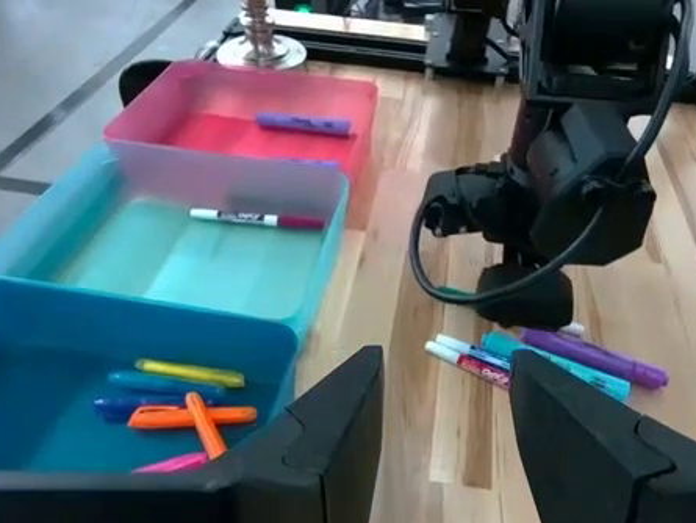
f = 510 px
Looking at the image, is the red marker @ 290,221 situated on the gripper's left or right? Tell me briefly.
Left, as far as I can tell.
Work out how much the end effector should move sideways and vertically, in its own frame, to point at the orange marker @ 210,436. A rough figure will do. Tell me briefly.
Move 15 cm left and 16 cm down.
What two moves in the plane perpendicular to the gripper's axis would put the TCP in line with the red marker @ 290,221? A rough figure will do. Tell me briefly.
The gripper should go 13 cm left and 6 cm down.
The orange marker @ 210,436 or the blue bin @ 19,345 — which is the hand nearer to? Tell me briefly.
The orange marker.
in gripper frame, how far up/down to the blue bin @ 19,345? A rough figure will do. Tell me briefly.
It's 13 cm down.
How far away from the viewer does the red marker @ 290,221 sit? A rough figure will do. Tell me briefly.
Somewhere near 51 cm.
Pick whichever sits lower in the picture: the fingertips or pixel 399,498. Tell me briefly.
In the picture, pixel 399,498 appears lower than the fingertips.
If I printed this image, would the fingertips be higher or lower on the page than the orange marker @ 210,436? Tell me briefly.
The fingertips are higher in the image.
